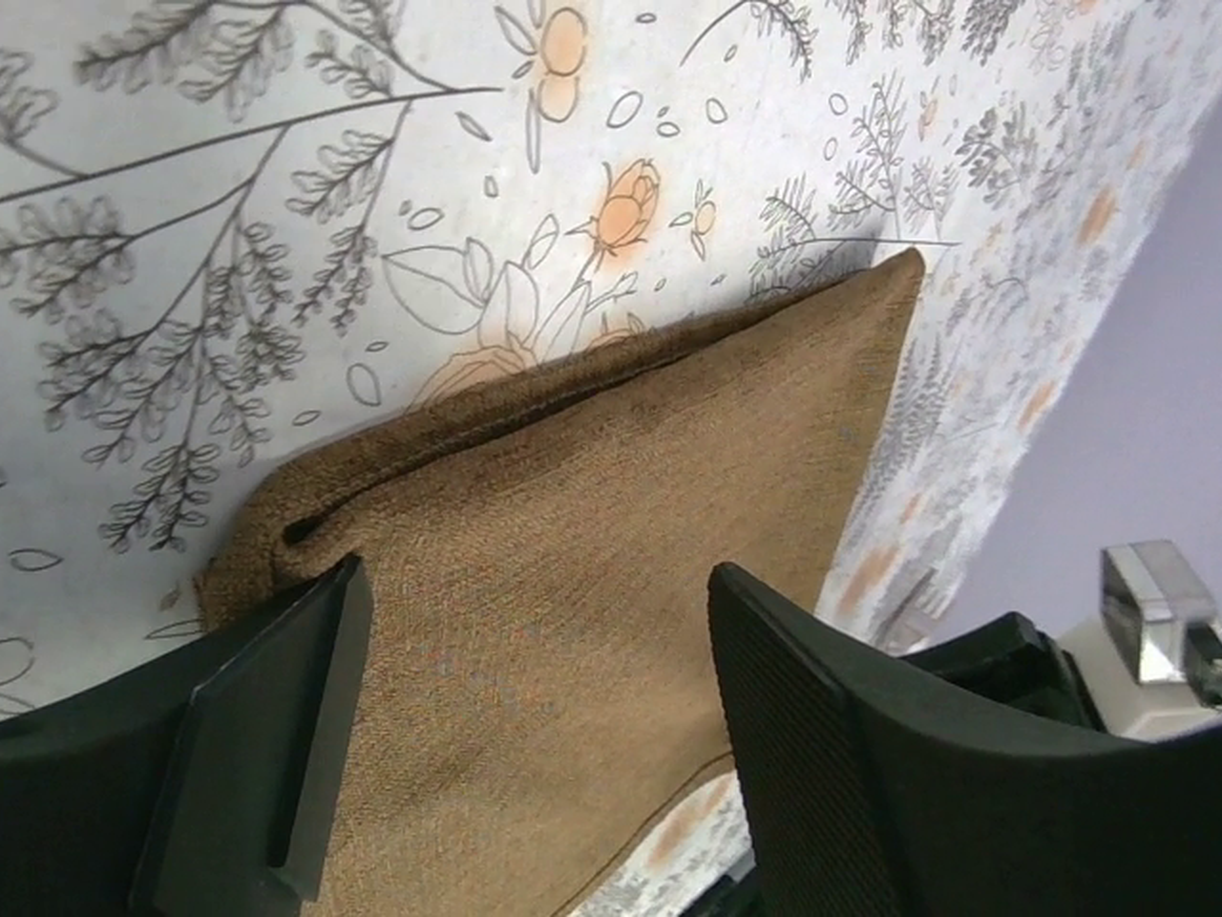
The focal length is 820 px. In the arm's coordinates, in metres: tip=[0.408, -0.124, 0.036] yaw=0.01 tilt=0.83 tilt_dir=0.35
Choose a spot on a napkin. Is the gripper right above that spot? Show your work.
Napkin: pixel (589, 533)
Going straight down, the gripper lands at: (461, 524)
Error right in the picture ≈ 0.037 m
Error up in the picture ≈ -0.024 m
Picture right, in the arm's axes = (cos(yaw), sin(yaw)) = (cos(0.01), sin(0.01)) = (1.000, 0.010)
Picture up, in the arm's axes = (-sin(yaw), cos(yaw)) = (-0.010, 1.000)
Move = error right * picture right + error up * picture up = 0.037 * (1.000, 0.010) + (-0.024) * (-0.010, 1.000) = (0.037, -0.024) m
New position = tip + move = (0.408, -0.124) + (0.037, -0.024) = (0.445, -0.148) m
Distance to move = sqrt(0.037^2 + (-0.024)^2) = 0.044 m
Lined up (within 0.02 m)? 0.044 >= 0.02, so no
